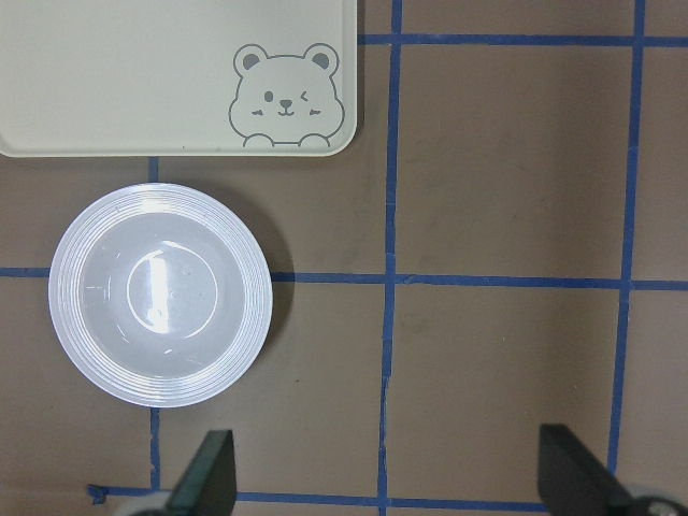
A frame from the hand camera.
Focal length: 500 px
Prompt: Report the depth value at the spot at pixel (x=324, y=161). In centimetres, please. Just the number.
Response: 50.6

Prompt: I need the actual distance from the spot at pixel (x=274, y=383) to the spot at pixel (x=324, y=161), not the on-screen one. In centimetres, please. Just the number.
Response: 23.6

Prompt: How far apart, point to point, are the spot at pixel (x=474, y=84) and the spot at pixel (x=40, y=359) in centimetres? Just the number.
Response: 53.5

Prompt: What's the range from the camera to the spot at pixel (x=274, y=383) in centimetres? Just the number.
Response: 52.7

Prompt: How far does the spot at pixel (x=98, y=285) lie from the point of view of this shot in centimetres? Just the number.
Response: 50.5

